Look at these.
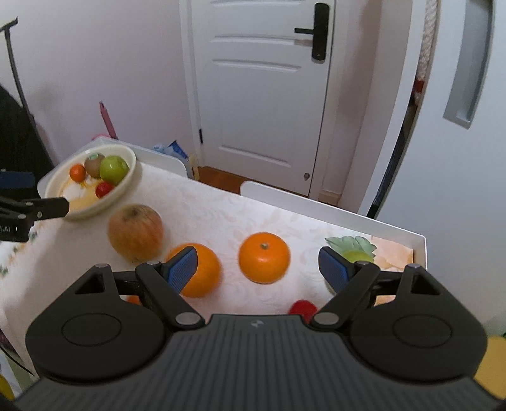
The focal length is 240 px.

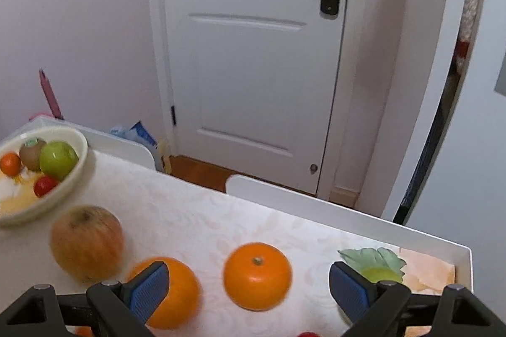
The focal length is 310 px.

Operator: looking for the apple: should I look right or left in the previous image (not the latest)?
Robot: Left.
